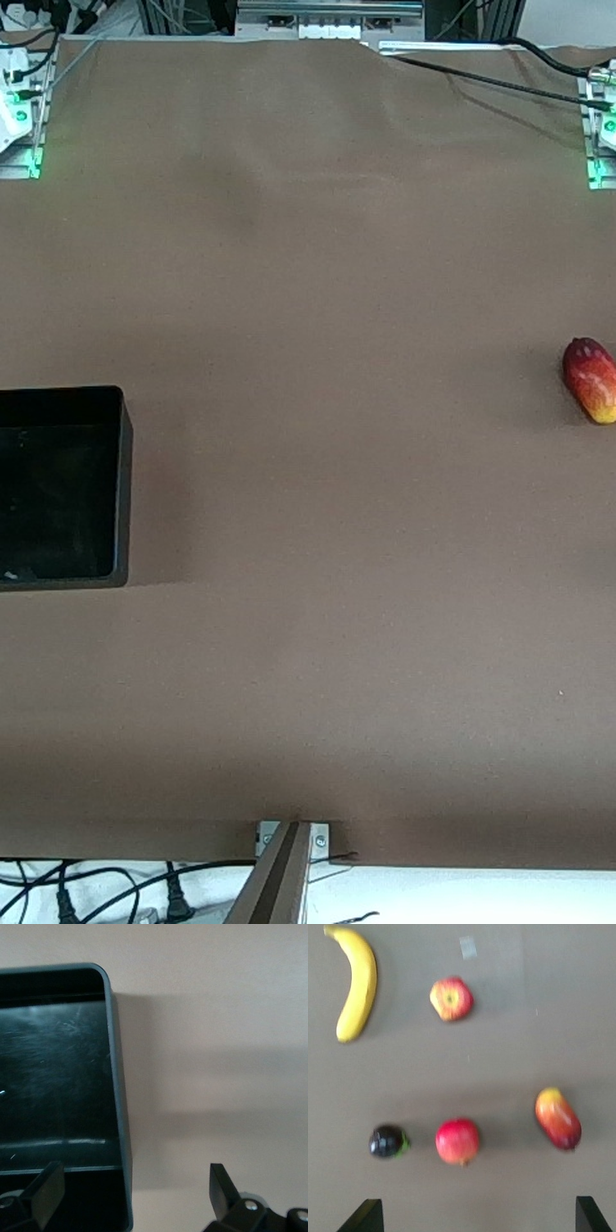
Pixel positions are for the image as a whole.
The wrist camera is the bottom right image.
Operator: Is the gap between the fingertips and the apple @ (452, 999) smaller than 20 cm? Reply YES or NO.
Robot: NO.
